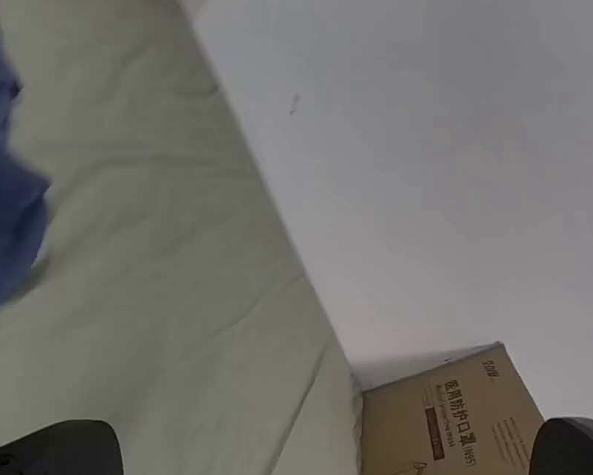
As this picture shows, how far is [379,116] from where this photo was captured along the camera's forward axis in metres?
1.076

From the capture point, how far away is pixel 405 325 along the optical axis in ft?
4.129

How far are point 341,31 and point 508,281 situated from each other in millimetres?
875

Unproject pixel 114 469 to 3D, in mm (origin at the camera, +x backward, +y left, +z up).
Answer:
(-84, 44, -54)

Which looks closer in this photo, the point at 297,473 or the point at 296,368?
the point at 297,473

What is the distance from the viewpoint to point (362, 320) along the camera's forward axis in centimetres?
127.3

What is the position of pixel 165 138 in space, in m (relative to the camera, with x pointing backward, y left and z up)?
(-0.605, 0.199, 0.148)

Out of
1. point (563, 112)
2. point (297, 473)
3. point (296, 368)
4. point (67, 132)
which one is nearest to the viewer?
point (67, 132)

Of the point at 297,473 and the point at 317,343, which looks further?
the point at 317,343

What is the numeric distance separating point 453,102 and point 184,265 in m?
0.851

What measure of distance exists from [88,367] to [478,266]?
3.629 feet

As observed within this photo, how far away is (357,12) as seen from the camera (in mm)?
998

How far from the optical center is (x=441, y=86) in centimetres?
102.9

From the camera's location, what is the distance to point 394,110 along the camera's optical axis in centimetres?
106.7

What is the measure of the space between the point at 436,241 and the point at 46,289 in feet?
3.429

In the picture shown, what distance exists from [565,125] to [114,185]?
1143 millimetres

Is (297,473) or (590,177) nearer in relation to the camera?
(297,473)

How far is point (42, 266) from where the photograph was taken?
312 millimetres

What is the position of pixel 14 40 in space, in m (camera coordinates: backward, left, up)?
(-0.334, 0.287, 0.195)

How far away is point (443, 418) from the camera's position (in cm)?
104.6

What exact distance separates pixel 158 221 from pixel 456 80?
2.880 feet

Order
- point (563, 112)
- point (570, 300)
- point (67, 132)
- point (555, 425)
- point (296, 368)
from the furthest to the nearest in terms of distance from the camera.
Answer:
point (570, 300) → point (563, 112) → point (296, 368) → point (67, 132) → point (555, 425)

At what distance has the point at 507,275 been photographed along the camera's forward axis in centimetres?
116.1
